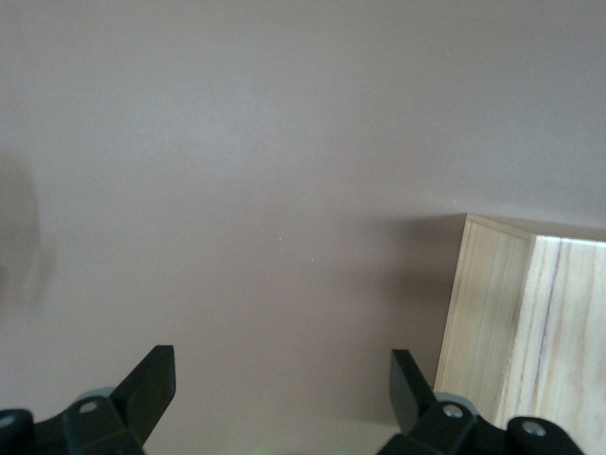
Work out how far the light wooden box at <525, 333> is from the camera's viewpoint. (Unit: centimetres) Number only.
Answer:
42.3
